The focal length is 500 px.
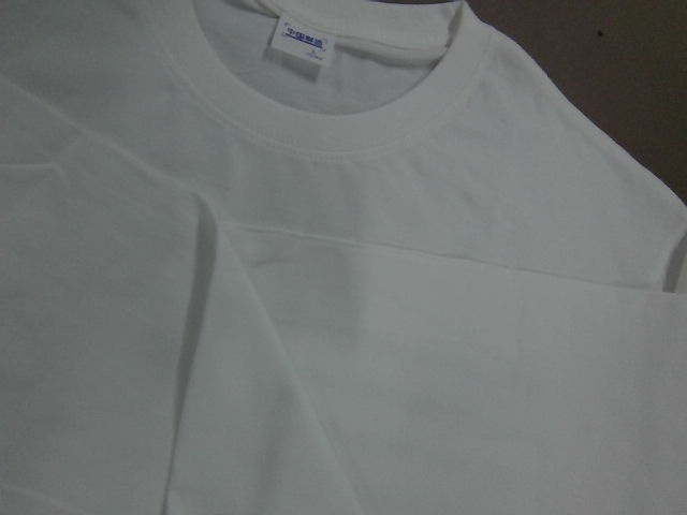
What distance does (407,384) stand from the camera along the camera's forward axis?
0.24 meters

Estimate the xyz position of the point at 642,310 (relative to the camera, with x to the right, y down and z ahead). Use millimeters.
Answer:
(178, 33, 297)

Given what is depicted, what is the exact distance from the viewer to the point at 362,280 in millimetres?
246

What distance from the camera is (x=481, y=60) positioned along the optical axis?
28.9cm

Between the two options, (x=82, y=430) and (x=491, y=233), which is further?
(x=491, y=233)

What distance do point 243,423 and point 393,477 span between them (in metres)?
0.08

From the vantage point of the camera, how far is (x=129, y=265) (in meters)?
0.21

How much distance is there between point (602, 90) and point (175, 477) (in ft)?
1.08

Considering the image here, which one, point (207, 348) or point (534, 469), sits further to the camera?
point (534, 469)

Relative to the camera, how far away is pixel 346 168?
0.25 metres

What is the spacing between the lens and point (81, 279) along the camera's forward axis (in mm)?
207

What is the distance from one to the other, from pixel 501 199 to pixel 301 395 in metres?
0.15

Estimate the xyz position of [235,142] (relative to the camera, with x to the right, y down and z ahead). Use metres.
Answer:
(-0.052, -0.055, 0.239)

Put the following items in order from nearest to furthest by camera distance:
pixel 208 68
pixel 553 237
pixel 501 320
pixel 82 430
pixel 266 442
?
1. pixel 82 430
2. pixel 266 442
3. pixel 208 68
4. pixel 501 320
5. pixel 553 237

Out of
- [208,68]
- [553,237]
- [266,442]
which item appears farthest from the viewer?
[553,237]

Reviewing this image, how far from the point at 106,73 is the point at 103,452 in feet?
0.54

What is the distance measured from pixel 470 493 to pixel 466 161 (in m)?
0.17

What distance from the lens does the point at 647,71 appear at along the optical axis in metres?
0.34

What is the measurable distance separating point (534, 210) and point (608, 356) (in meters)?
0.09

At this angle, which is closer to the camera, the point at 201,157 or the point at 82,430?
the point at 82,430

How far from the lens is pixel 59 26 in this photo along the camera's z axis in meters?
0.22

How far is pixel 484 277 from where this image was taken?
0.878 ft

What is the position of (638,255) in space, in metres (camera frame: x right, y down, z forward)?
(0.180, 0.000, 0.304)
